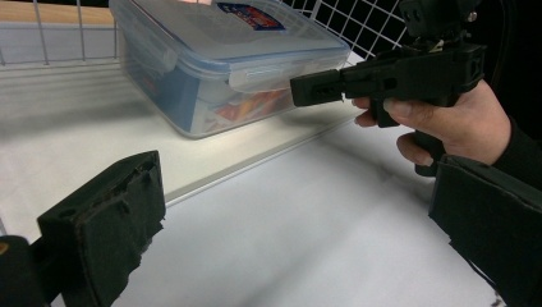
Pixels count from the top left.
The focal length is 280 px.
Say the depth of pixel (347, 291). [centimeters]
approximately 17.8 centimeters

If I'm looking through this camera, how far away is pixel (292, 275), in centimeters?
approximately 17.3 centimeters

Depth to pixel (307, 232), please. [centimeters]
approximately 20.2 centimeters

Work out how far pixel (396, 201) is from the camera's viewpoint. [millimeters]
approximately 261 millimeters

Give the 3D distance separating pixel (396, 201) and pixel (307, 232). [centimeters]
approximately 11.1 centimeters

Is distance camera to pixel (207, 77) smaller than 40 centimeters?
yes

